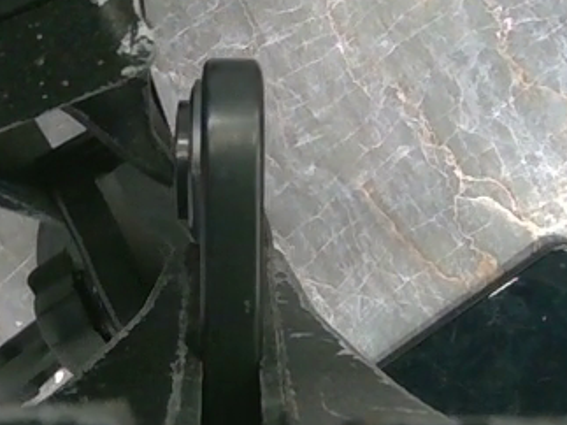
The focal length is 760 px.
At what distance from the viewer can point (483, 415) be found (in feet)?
1.162

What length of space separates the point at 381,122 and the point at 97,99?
0.226 m

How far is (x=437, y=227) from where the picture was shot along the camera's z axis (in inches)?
13.67

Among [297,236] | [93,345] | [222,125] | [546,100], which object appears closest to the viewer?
[222,125]

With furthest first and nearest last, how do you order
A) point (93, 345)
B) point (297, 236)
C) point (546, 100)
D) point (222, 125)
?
1. point (297, 236)
2. point (546, 100)
3. point (93, 345)
4. point (222, 125)

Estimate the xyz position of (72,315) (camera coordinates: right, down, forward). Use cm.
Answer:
(-4.7, 2.3, 17.0)

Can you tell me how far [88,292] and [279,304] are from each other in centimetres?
8.0

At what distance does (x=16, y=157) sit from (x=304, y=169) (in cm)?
19.7

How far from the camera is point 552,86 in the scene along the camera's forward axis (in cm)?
33.0

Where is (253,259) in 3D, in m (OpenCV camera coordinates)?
(-0.003, 0.005, 0.086)

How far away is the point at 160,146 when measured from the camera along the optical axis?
16.8cm

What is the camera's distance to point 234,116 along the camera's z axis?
3.17 inches

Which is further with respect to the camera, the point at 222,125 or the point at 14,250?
the point at 14,250

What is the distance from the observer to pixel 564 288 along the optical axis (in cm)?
33.8

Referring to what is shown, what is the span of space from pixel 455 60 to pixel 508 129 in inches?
1.49

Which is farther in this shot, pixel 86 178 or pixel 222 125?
pixel 86 178

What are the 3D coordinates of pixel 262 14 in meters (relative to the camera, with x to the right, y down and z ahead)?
(-0.010, -0.089, 0.337)

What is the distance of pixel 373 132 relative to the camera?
342 millimetres

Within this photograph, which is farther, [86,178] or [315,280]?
[315,280]

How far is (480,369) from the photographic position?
1.148ft

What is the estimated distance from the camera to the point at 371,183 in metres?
0.347

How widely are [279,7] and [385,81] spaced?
0.057 m

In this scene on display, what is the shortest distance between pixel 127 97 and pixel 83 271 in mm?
55
